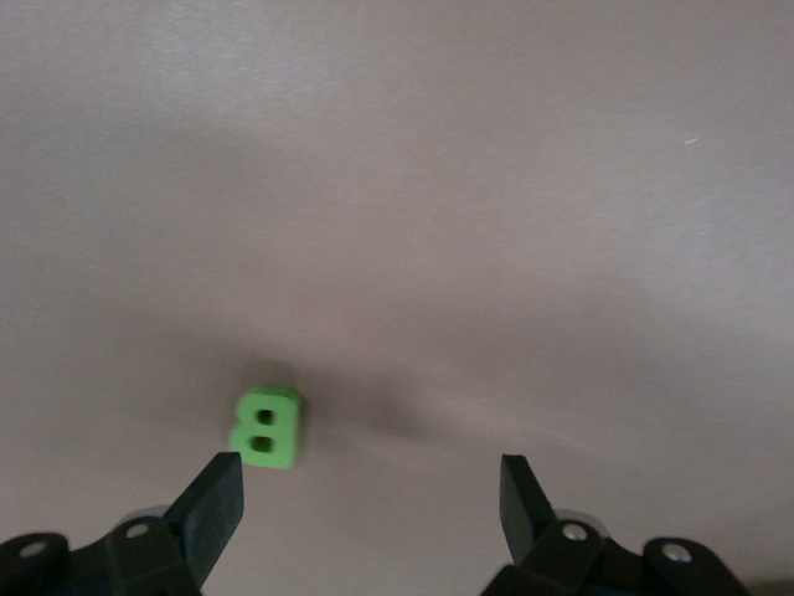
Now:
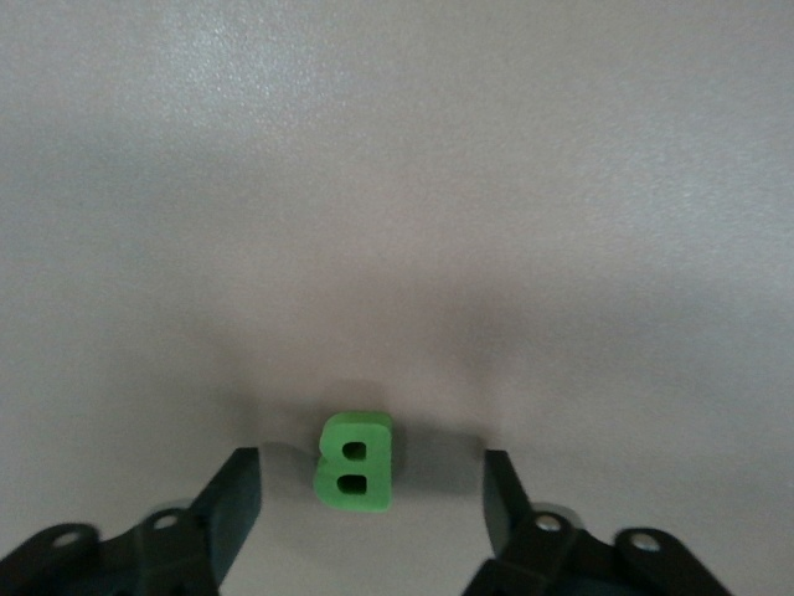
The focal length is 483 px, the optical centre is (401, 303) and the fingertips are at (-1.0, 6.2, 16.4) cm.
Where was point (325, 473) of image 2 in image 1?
[239, 433]
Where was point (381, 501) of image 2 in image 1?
[286, 459]
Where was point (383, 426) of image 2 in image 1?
[292, 400]
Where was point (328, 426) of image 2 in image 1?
[245, 394]
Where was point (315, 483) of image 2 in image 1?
[230, 440]
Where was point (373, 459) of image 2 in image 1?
[281, 425]
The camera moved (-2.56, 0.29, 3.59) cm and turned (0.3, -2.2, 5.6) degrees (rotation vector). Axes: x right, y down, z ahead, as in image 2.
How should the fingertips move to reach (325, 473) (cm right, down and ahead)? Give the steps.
Match in image 1: (239, 433)
Lens distortion: small
Corrected for the turn = (239, 433) rotated by (-0.3, 2.2, -5.6) degrees = (272, 448)
Parallax in x = 272 - 325 = -53 px
Pixels from centre = 272 - 401 = -129 px
Depth = (focal length * move right - pixels from centre * move ahead) / parallax = (483 * (-2.56) - (-129) * 3.59) / (-53) = (-1236.48 - (-463.11)) / (-53) = -773.37 / (-53) = 14.6 cm
Right of the camera = (x - centre x) * depth / focal length = (325 - 401) * 14.6 / 483 = -2.3 cm
Down from the camera = (y - centre y) * depth / focal length = (473 - 303) * 14.6 / 483 = 5.1 cm
From the fingertips = (right, down, depth) - fingertips = (-2.3, 5.1, 14.6) - (-1.0, 6.2, 16.4) = (-1.3, -1.1, -1.8) cm
Would closing now pinch that exact spot? maybe
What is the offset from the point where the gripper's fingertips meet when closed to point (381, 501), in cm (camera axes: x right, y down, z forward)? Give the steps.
Match in image 1: (286, 459)
Lens distortion: small
Corrected for the turn = (286, 459) rotated by (-0.3, 2.2, -5.6) degrees = (321, 470)
Parallax in x = 321 - 381 = -60 px
Pixels from centre = 321 - 401 = -80 px
Depth = (focal length * move right - pixels from centre * move ahead) / parallax = (483 * (-2.56) - (-80) * 3.59) / (-60) = (-1236.48 - (-287.2)) / (-60) = -949.28 / (-60) = 15.8 cm
Right of the camera = (x - centre x) * depth / focal length = (381 - 401) * 15.8 / 483 = -0.7 cm
Down from the camera = (y - centre y) * depth / focal length = (501 - 303) * 15.8 / 483 = 6.5 cm
From the fingertips = (right, down, depth) - fingertips = (-0.7, 6.5, 15.8) - (-1.0, 6.2, 16.4) = (0.3, 0.3, -0.6) cm
Would closing now pinch that exact spot? yes
